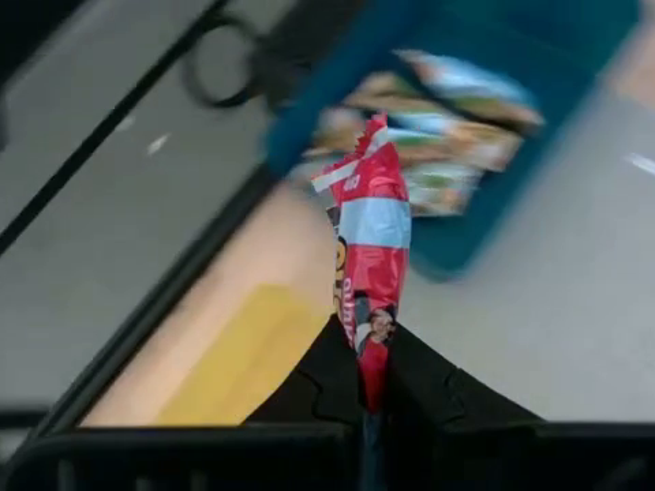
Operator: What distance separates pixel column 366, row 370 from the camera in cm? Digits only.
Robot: 7.9
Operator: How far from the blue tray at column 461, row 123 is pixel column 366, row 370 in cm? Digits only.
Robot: 32.8
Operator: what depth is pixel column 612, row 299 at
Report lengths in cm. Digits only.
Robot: 32.9
